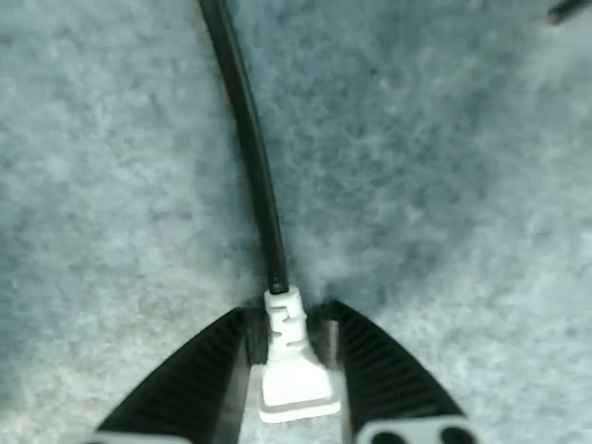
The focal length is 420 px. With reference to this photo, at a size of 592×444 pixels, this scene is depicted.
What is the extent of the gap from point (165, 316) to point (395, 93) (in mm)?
79

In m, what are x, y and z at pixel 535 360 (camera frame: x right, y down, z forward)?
(0.061, 0.037, 0.112)

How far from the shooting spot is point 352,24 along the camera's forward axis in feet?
0.257

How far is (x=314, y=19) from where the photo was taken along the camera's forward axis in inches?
3.09

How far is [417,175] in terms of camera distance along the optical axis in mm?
90

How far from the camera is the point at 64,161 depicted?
0.304 ft

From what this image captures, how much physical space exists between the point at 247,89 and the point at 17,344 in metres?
0.096

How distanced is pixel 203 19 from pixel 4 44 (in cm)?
4.1

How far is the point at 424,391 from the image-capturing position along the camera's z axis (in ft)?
0.279

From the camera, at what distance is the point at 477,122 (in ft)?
0.280

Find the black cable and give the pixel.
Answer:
(245, 139)

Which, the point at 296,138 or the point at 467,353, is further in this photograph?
the point at 467,353

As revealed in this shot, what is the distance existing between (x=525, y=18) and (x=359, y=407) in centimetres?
8.0

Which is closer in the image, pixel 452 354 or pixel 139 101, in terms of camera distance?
pixel 139 101

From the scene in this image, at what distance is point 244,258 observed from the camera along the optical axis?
10.2cm

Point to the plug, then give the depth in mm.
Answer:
[294,370], 109 mm

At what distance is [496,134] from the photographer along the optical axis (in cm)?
8.6

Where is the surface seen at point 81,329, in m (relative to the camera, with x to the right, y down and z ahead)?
(-0.060, 0.029, 0.113)
